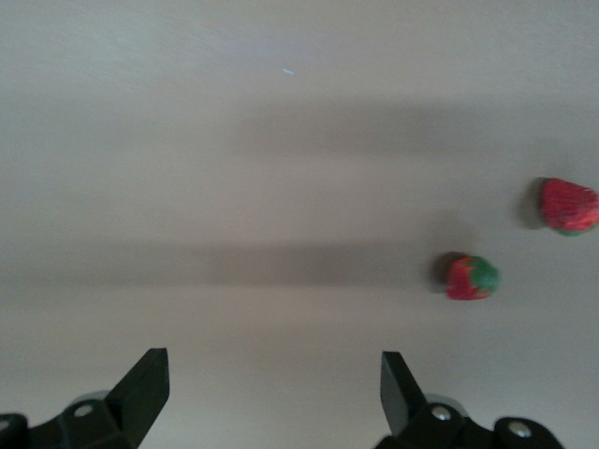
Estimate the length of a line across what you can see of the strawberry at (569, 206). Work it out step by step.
Actual size ≈ 3.4 cm
Edge pixels: (569, 182), (569, 235)
Size in the image = 235 − 182 = 53 px
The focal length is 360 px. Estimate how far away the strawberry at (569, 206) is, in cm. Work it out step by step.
Depth = focal length × actual size / size in the image = 360 × 3.4 / 53 = 23.1 cm
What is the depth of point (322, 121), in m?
0.23
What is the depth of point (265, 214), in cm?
24.7
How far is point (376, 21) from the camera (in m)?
0.20
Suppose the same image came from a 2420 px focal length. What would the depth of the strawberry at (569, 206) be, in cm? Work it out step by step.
Depth = focal length × actual size / size in the image = 2420 × 3.4 / 53 = 155.2 cm
